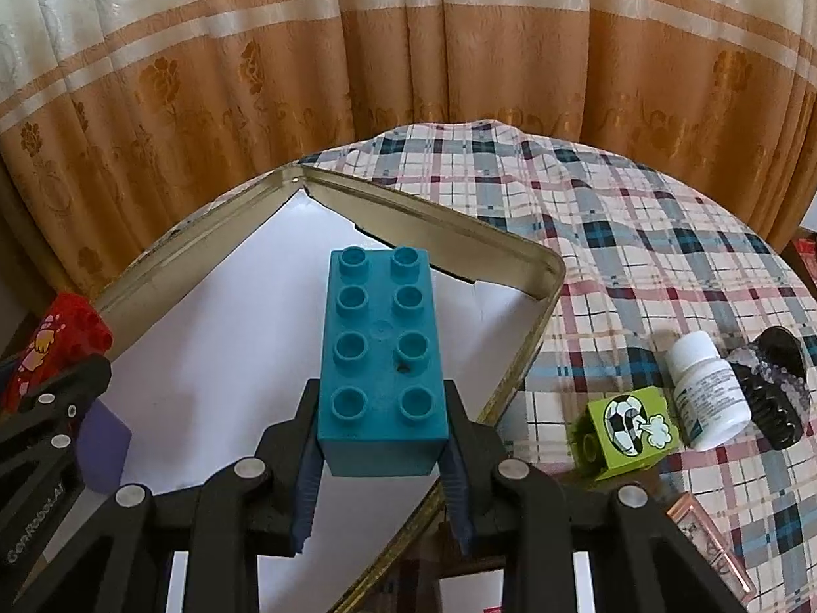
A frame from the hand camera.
Suppose the robot wants the green cube @ 626,426 to leave its view as fast as possible. Should it rotate the camera right or left?
Answer:
left
From the camera, which is not to the left of the other, the teal brick @ 383,354 or the green cube @ 626,426?
Answer:
the green cube
